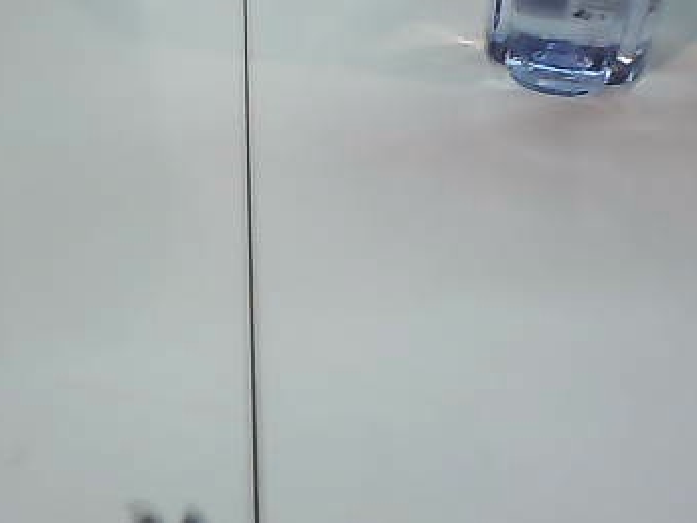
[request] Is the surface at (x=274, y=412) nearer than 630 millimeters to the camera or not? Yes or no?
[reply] Yes.
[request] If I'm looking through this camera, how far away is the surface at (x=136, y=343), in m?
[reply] 0.27 meters.
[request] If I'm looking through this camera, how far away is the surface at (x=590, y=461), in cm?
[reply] 25 centimeters.
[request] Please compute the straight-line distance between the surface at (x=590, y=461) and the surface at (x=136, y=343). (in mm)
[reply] 129 millimeters.
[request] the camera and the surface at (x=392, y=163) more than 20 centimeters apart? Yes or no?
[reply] Yes.
